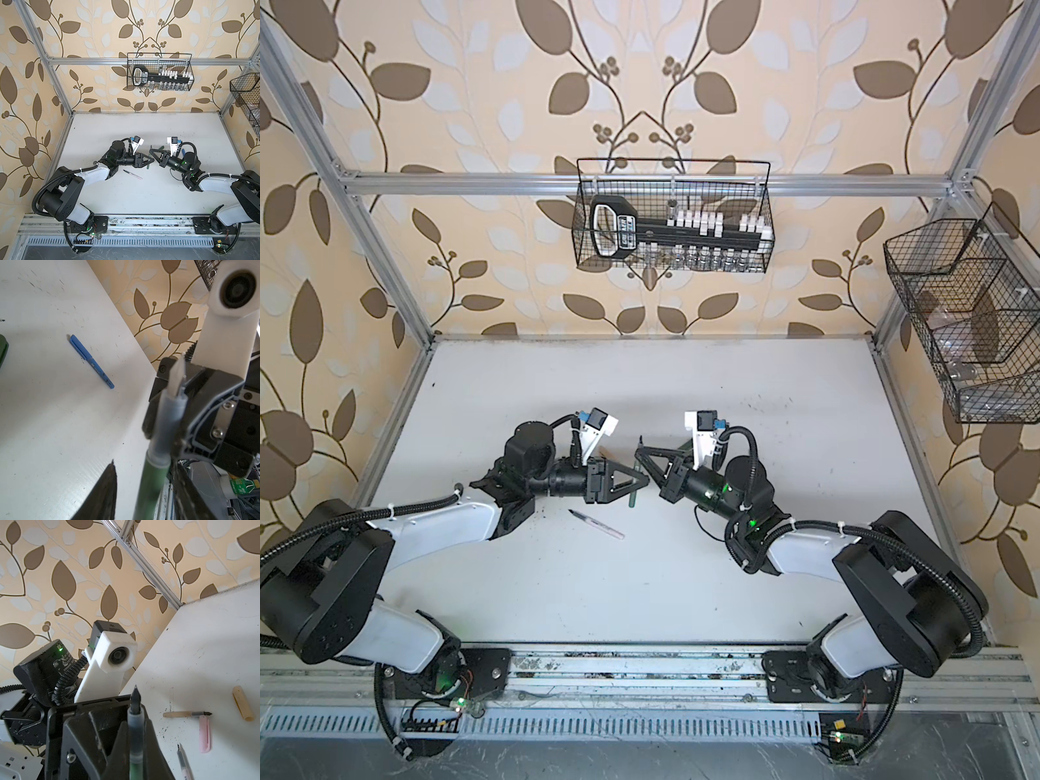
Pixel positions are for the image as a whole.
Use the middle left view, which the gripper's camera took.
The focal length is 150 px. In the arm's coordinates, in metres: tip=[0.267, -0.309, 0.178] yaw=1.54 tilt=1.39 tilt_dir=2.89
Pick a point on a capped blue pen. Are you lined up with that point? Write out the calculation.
Capped blue pen: pixel (91, 361)
Going straight down, the gripper lands at: (34, 510)
Error right in the picture ≈ -0.017 m, after correcting for the viewing angle (in raw pixels, the point is right of the landing spot)
Error up in the picture ≈ 0.248 m
Picture right, in the arm's axes = (cos(yaw), sin(yaw)) = (cos(1.54), sin(1.54)) = (0.031, 1.000)
Picture up, in the arm's axes = (-sin(yaw), cos(yaw)) = (-1.000, 0.031)
Move = error right * picture right + error up * picture up = -0.017 * (0.031, 1.000) + 0.248 * (-1.000, 0.031) = (-0.249, -0.009) m
Goal = tip + move = (0.267, -0.309) + (-0.249, -0.009) = (0.018, -0.318) m
Distance to move = sqrt((-0.249)^2 + (-0.009)^2) = 0.249 m
Lined up (within 0.02 m)? 0.249 >= 0.02, so no
